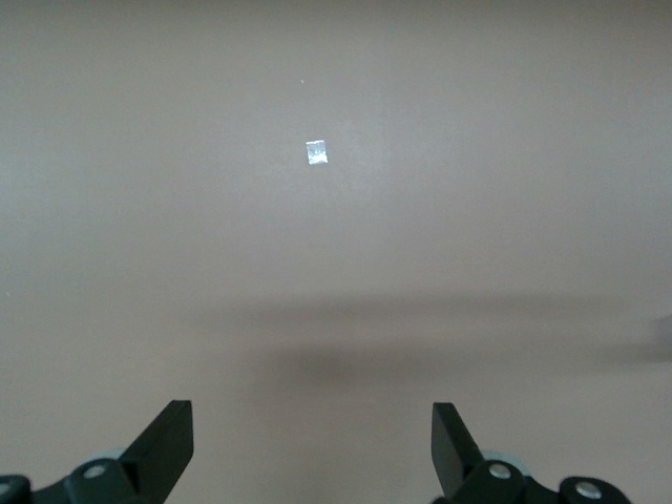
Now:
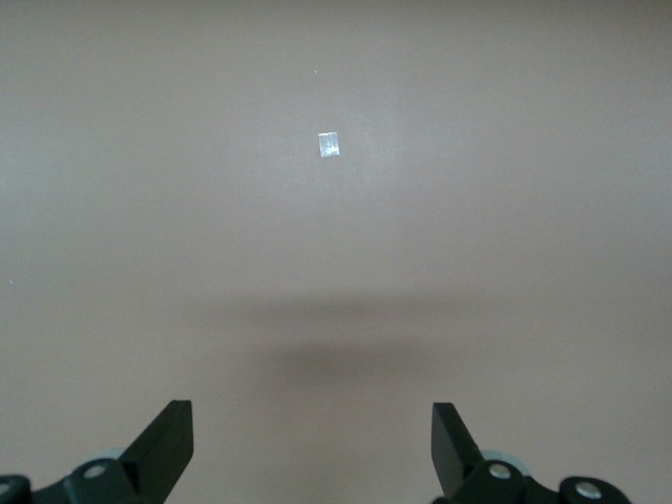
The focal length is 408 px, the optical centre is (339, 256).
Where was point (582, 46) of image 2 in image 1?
[562, 51]
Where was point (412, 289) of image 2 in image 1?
[402, 292]
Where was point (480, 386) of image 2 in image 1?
[471, 387]
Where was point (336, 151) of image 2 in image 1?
[324, 159]
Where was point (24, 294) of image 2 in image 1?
[21, 305]
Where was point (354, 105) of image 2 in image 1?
[340, 113]
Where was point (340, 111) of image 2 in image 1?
[327, 120]
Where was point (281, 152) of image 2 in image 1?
[270, 161]
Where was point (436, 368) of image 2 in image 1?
[427, 369]
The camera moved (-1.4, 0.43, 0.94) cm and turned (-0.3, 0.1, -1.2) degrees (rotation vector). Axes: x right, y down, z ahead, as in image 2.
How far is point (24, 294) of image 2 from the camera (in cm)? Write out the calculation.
In image 1: (21, 305)
Lens distortion: small
With the camera's turn undone = (21, 305) rotated by (0.3, -0.1, 1.2) degrees = (19, 296)
Parallax in x = 19 - 24 = -5 px, too small to triangulate
Depth ≈ 55.7 cm
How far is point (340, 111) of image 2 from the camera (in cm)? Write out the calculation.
In image 1: (327, 120)
Lens distortion: small
With the camera's turn undone = (327, 120) rotated by (0.3, -0.1, 1.2) degrees = (329, 117)
Parallax in x = 329 - 340 = -11 px
Pixels from centre = 329 - 339 = -10 px
Depth = (focal length * move right - pixels from centre * move ahead) / parallax = (408 * (-1.4) - (-10) * 0.94) / (-11) = (-571.2 - (-9.4)) / (-11) = -561.8 / (-11) = 51.1 cm
